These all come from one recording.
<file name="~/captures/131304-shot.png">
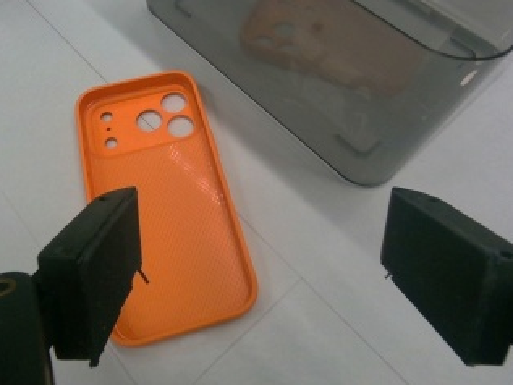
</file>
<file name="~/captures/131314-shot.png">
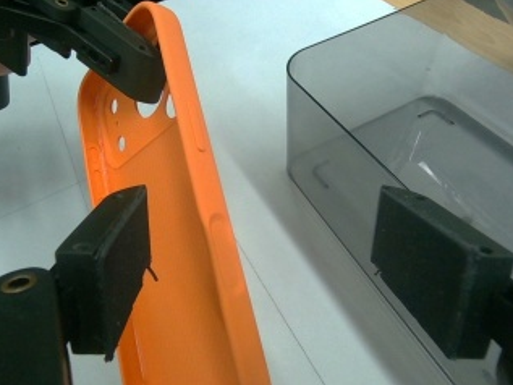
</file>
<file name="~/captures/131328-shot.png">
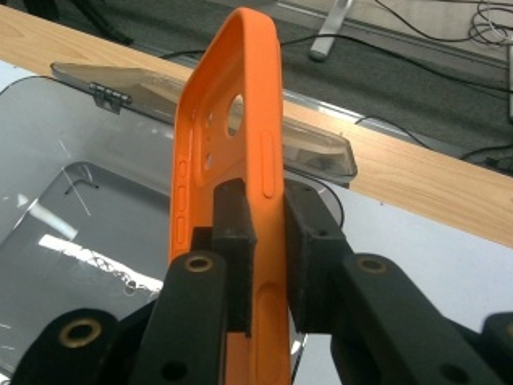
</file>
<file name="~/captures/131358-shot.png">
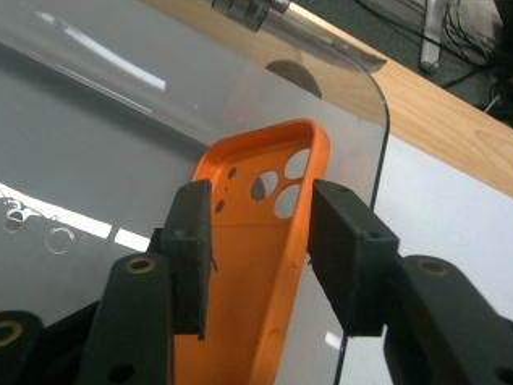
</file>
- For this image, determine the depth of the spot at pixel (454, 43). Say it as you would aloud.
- One thousand four hundred seventy-five millimetres.
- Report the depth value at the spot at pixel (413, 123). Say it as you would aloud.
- Three hundred nine millimetres.
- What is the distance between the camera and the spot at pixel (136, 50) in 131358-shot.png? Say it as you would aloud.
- Two hundred five millimetres.
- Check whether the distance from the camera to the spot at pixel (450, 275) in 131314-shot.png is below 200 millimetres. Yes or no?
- Yes.
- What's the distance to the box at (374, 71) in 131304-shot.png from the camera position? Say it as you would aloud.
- One hundred forty-five millimetres.
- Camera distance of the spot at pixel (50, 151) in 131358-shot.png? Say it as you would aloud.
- One hundred sixty-nine millimetres.
